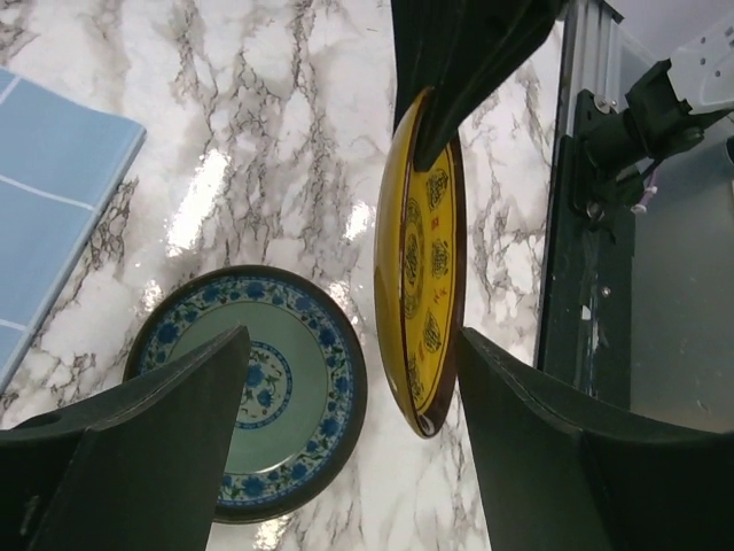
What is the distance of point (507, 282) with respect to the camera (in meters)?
0.447

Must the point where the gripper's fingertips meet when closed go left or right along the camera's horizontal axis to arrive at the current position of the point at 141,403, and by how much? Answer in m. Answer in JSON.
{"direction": "left", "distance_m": 0.037}

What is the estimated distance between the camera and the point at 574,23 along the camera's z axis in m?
0.651

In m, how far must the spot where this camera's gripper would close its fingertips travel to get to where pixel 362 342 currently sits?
0.211

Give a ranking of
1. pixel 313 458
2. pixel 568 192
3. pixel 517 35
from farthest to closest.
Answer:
pixel 568 192, pixel 313 458, pixel 517 35

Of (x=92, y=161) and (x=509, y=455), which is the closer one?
(x=509, y=455)

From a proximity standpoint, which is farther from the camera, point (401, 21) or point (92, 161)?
point (92, 161)

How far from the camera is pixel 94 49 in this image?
32.3 cm

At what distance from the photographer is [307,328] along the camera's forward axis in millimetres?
310

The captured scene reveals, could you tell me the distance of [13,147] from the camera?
0.924 feet

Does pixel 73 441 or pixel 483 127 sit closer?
pixel 73 441

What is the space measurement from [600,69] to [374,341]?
1.842 ft

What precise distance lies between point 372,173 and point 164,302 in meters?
0.223

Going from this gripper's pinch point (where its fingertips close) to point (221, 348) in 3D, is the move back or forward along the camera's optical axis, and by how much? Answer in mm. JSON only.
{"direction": "back", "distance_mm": 26}

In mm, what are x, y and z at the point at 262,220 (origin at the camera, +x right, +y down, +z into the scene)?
(-83, -46, 347)

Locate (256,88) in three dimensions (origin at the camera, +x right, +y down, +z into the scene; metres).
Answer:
(-0.096, -0.162, 0.376)

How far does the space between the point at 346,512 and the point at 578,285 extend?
0.345 meters

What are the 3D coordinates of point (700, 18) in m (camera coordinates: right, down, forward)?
(0.498, -0.395, 0.672)

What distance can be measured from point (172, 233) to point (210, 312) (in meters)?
0.076

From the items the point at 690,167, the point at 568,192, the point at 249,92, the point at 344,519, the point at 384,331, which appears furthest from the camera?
the point at 690,167

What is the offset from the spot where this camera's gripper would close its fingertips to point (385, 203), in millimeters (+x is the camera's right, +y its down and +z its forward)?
(12, -45, 2)

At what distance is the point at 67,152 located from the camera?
29.4 cm

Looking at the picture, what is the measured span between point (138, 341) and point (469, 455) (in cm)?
27.2

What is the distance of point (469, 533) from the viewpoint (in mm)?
356

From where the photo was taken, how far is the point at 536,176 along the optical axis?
0.514 metres

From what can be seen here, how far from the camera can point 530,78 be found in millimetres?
562

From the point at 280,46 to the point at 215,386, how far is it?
1.217 feet
